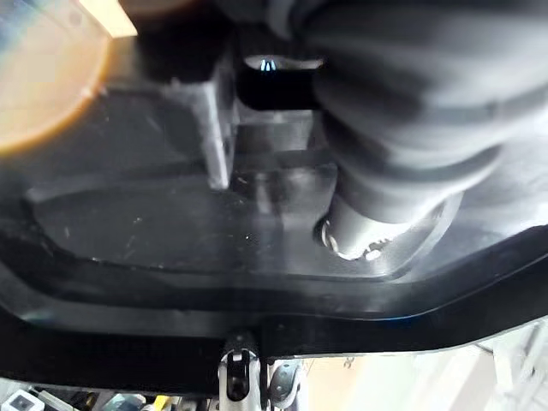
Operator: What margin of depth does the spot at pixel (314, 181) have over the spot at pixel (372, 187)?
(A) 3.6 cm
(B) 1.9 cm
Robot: (A) 3.6 cm
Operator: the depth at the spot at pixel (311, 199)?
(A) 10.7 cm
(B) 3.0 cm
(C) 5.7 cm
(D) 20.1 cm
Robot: (A) 10.7 cm
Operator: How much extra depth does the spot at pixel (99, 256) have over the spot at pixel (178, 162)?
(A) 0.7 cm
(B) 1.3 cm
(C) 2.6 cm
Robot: (C) 2.6 cm
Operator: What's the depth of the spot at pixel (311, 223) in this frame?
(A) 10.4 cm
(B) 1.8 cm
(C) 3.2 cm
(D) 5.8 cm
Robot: (A) 10.4 cm
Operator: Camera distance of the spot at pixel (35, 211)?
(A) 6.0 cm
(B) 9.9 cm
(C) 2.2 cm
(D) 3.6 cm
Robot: (B) 9.9 cm
